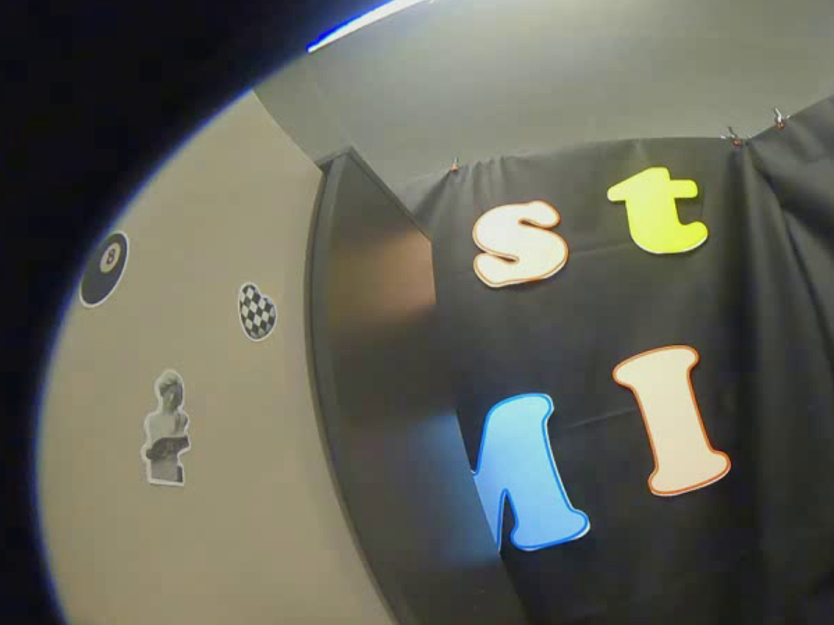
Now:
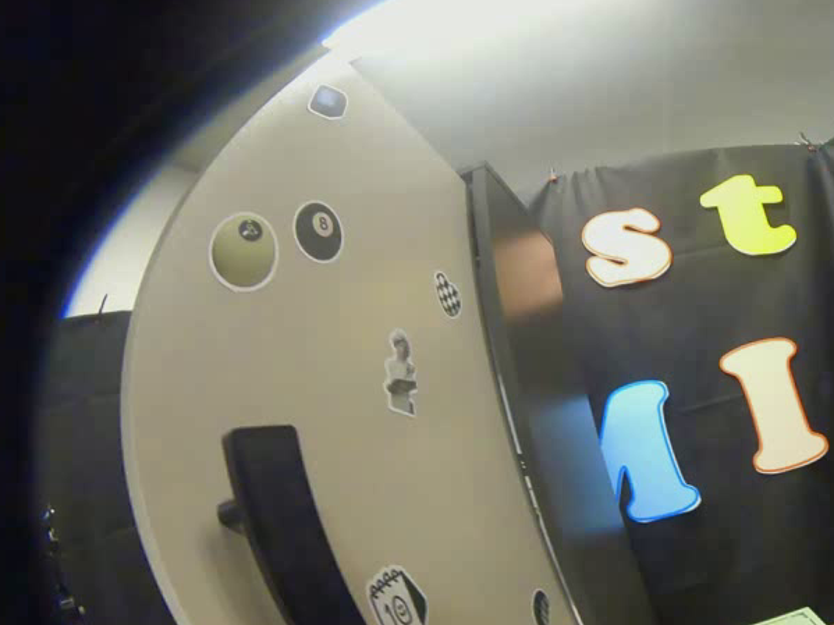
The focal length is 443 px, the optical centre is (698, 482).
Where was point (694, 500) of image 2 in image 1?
[582, 525]
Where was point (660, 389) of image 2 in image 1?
[545, 402]
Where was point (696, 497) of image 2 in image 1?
[585, 522]
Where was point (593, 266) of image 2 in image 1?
[481, 264]
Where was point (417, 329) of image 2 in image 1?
[201, 364]
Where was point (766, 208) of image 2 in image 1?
[678, 203]
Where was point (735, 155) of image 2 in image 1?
[654, 146]
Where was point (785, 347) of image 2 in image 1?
[687, 356]
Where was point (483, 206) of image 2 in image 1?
[332, 202]
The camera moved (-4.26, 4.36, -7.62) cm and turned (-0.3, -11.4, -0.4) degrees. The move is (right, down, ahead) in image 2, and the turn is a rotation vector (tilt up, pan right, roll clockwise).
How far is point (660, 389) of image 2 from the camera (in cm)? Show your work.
Match in image 1: (545, 402)
Lens distortion: too large to triangulate
Depth ≈ 85.8 cm
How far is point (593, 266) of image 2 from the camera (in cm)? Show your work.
Match in image 1: (481, 264)
Lens distortion: too large to triangulate
Depth ≈ 81.3 cm
